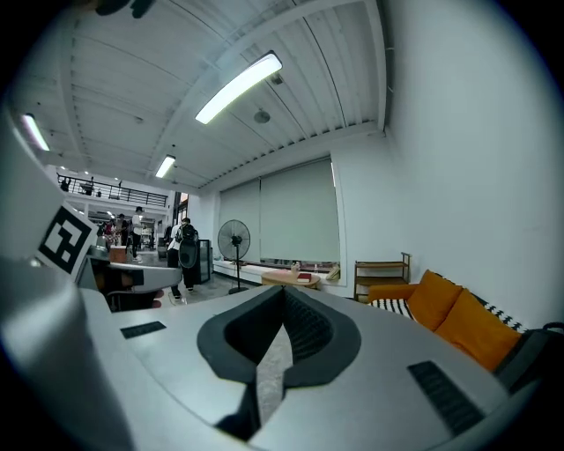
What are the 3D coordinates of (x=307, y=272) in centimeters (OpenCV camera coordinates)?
(50.0, 99.3, 248.5)

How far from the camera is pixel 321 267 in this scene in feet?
7.745

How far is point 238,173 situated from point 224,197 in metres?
1.153

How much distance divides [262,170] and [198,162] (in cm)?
169.2

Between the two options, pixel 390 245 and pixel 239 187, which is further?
pixel 239 187

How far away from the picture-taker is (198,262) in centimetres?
274.2

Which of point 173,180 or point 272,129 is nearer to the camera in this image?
point 272,129

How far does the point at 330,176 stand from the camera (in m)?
2.339

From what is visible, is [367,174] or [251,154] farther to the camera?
[251,154]

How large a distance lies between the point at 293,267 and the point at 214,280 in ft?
7.039

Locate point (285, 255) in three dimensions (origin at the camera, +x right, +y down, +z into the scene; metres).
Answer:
(0.074, 0.701, 2.767)

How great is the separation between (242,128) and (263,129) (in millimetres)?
373

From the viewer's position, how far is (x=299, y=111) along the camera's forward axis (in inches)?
66.62

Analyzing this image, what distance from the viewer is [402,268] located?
1469mm

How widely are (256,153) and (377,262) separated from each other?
10.404 ft

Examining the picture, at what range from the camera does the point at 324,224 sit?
2362 mm

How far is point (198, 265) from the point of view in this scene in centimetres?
271.0

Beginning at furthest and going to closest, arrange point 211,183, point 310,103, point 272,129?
point 211,183
point 272,129
point 310,103

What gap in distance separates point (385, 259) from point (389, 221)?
22.20 inches

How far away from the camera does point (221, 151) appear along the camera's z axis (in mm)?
2630

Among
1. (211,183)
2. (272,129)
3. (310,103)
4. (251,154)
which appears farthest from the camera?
(211,183)

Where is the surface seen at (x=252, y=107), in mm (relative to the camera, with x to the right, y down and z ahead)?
(-441, -1695, 1576)

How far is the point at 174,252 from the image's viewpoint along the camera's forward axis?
196.2cm
